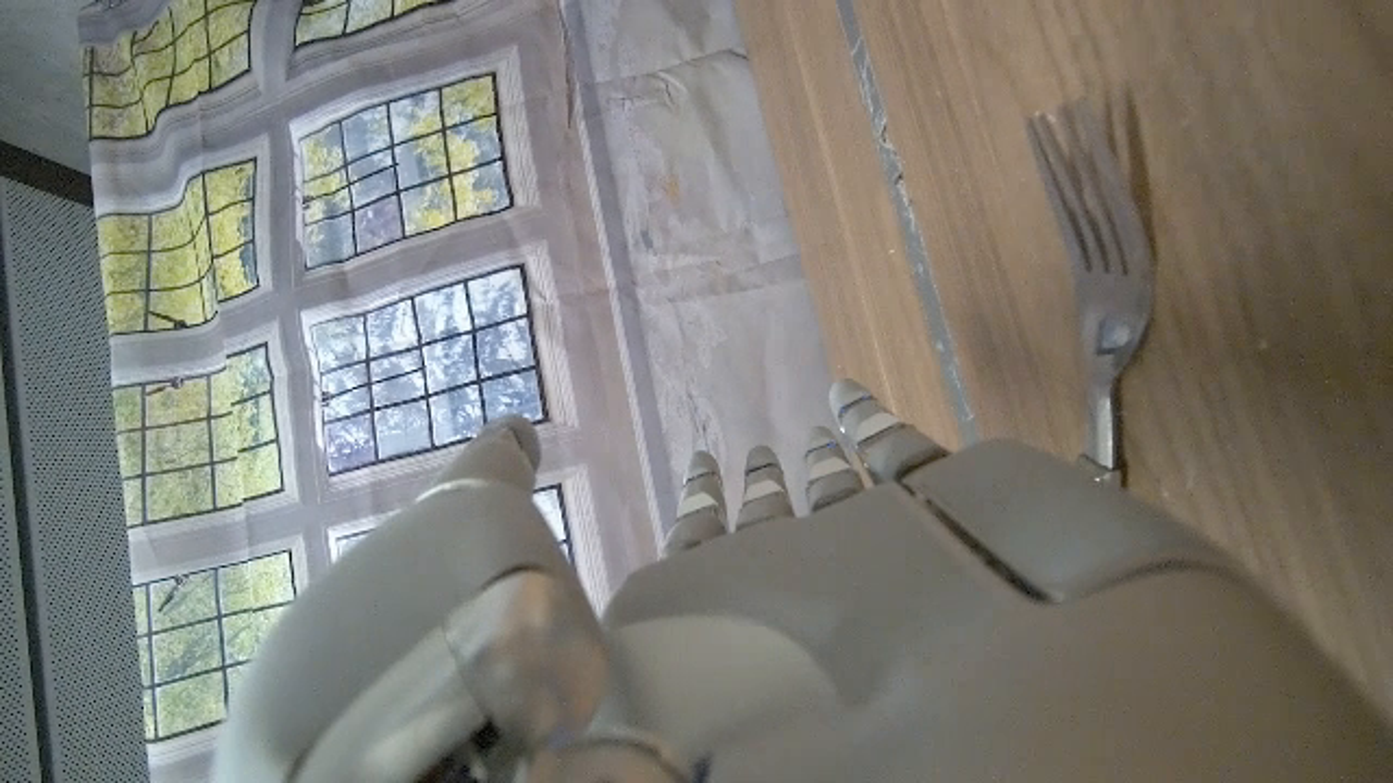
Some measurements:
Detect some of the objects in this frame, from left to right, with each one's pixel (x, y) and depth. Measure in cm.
- window print curtain: [340, 242]; 57.6 cm
- silver metal fork: [1108, 251]; 12.8 cm

